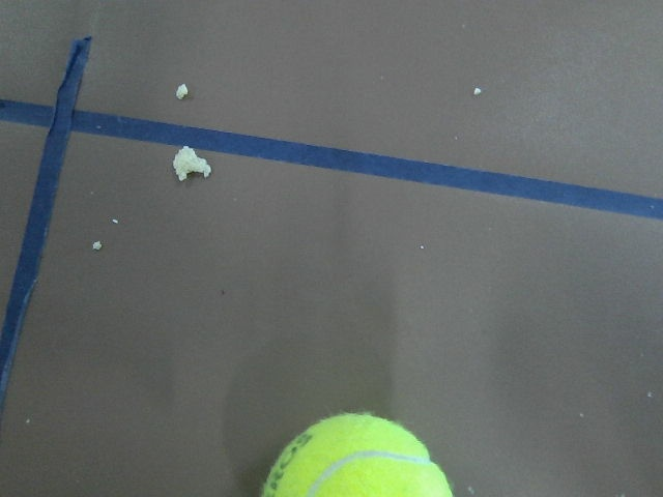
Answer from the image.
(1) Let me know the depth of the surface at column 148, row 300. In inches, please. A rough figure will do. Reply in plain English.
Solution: In this image, the depth of the surface at column 148, row 300 is roughly 8 inches.
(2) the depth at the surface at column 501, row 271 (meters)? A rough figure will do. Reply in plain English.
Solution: The distance from the camera to the surface at column 501, row 271 is 0.22 meters.
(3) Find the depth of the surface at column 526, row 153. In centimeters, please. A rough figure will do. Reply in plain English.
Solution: The depth of the surface at column 526, row 153 is 22 centimeters.
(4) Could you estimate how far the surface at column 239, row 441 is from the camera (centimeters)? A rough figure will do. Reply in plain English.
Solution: The distance from the camera to the surface at column 239, row 441 is 21 centimeters.
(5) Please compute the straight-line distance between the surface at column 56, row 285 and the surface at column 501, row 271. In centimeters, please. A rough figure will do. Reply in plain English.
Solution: In the real scene, the surface at column 56, row 285 and the surface at column 501, row 271 are separated by 20 centimeters, point to point.
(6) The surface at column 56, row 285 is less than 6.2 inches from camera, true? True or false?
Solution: False
